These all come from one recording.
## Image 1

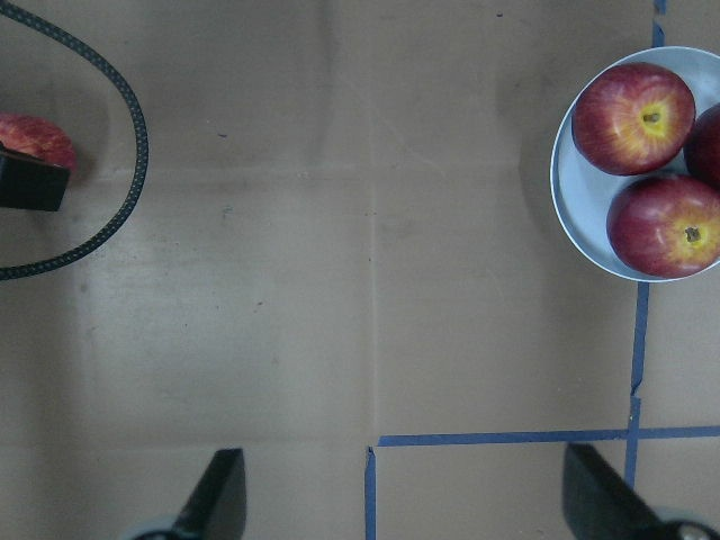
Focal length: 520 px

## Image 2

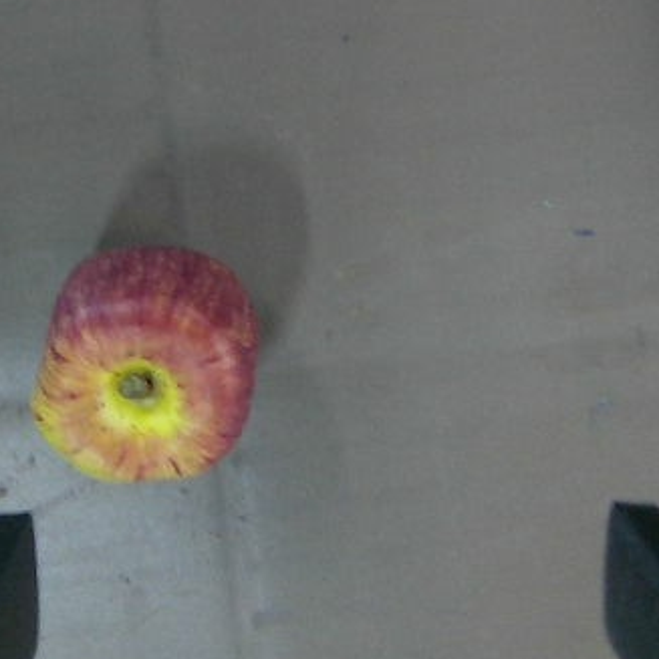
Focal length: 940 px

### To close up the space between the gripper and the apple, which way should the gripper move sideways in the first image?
right

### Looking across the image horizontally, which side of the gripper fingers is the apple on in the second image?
left

